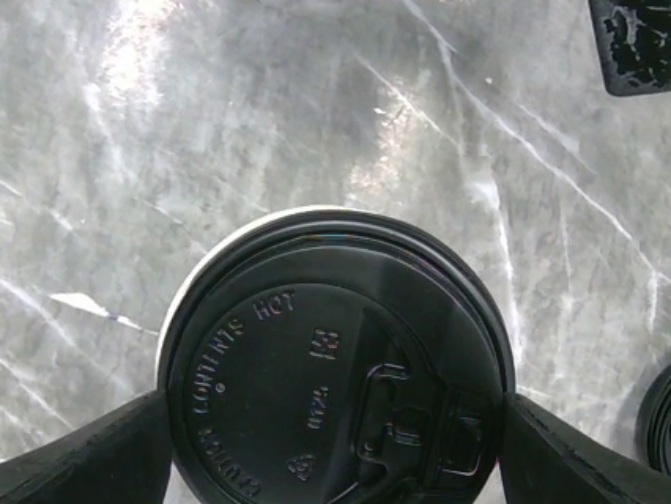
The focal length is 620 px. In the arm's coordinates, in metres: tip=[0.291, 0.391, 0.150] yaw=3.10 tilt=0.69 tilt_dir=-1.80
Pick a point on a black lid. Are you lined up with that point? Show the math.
Black lid: at (334, 356)
Spot straight below the gripper: (333, 407)
Error right in the image ≈ 0.000 m
Error up in the image ≈ 0.013 m
Image right, in the arm's axes = (cos(yaw), sin(yaw)) = (cos(3.10), sin(3.10)) = (-0.999, 0.042)
Image up, in the arm's axes = (-sin(yaw), cos(yaw)) = (-0.042, -0.999)
Move = error right × image right + error up × image up = 0.000 × (-0.999, 0.042) + 0.013 × (-0.042, -0.999) = (-0.001, -0.013) m
Goal = tip + move = (0.291, 0.391) + (-0.001, -0.013) = (0.290, 0.378) m
Length of the move = √((-0.001)² + (-0.013)²) = 0.013 m
Lined up (within 0.02 m)? 0.013 < 0.02, so yes
